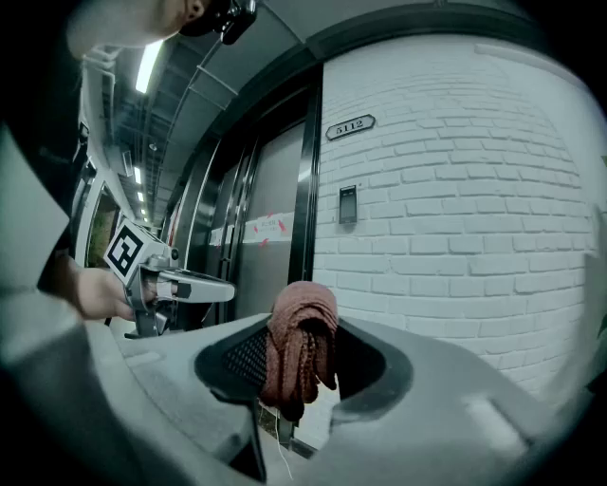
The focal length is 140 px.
What's the depth to the spot at (321, 237)? Use a full sentence.
Answer: Relative to the camera, the spot at (321, 237) sits at a depth of 23.4 inches.
If I'm looking through this camera, how far away is the room-number plate near (349, 125)? Use a full sentence.
Answer: The z-distance from the camera to the room-number plate near (349, 125) is 23.9 inches.
does the spot at (297, 307) sit further than 5 inches away from the lens
Answer: No.
Next: the spot at (275, 164) or the spot at (327, 229), which is closer to the camera? Use a full sentence.
Answer: Of the spot at (275, 164) and the spot at (327, 229), nearest the camera position is the spot at (327, 229).
Camera-to-spot at (387, 222) range? Use a full sentence.
Answer: The spot at (387, 222) lies at roughly 18.0 inches from the camera.
So how far away from us is the spot at (301, 207) in this picture? Use a full sentence.
Answer: The spot at (301, 207) is at a depth of 24.8 inches.
Depth to the spot at (298, 222), please. Use a full sentence.
Answer: The camera is separated from the spot at (298, 222) by 24.6 inches.
Tell me how far it is between the room-number plate near (349, 125) and the spot at (327, 229). Use a full sentence.
Answer: The distance separating the room-number plate near (349, 125) and the spot at (327, 229) is roughly 22.3 inches.
